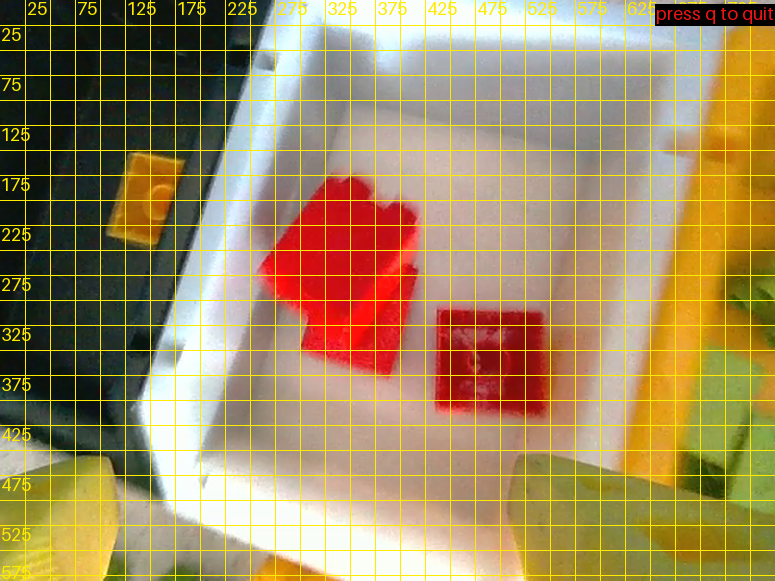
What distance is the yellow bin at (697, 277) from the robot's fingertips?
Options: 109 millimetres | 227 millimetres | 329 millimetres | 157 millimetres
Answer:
109 millimetres
